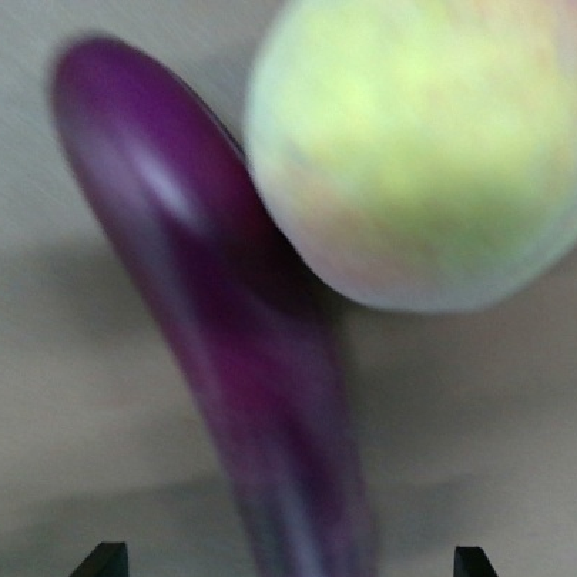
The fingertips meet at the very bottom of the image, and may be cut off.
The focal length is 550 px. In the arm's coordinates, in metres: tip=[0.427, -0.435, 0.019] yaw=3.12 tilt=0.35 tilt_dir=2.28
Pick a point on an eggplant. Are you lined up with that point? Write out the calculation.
Eggplant: pixel (238, 372)
Where the gripper would land: (293, 556)
Error right in the image ≈ -0.012 m
Error up in the image ≈ 0.064 m
Image right, in the arm's axes = (cos(yaw), sin(yaw)) = (cos(3.12), sin(3.12)) = (-1.000, 0.022)
Image up, in the arm's axes = (-sin(yaw), cos(yaw)) = (-0.022, -1.000)
Move = error right × image right + error up × image up = -0.012 × (-1.000, 0.022) + 0.064 × (-0.022, -1.000) = (0.011, -0.064) m
New position = tip + move = (0.427, -0.435) + (0.011, -0.064) = (0.438, -0.499) m
Distance to move = √(0.011² + (-0.064)²) = 0.065 m
Lined up (within 0.02 m)? 0.065 ≥ 0.02, so no
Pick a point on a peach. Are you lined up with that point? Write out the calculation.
Peach: pixel (438, 143)
Where the gripper would land: (293, 556)
Error right in the image ≈ 0.021 m
Error up in the image ≈ 0.114 m
Image right, in the arm's axes = (cos(yaw), sin(yaw)) = (cos(3.12), sin(3.12)) = (-1.000, 0.022)
Image up, in the arm's axes = (-sin(yaw), cos(yaw)) = (-0.022, -1.000)
Move = error right × image right + error up × image up = 0.021 × (-1.000, 0.022) + 0.114 × (-0.022, -1.000) = (-0.024, -0.114) m
New position = tip + move = (0.427, -0.435) + (-0.024, -0.114) = (0.403, -0.549) m
Distance to move = √((-0.024)² + (-0.114)²) = 0.116 m
Lined up (within 0.02 m)? 0.116 ≥ 0.02, so no
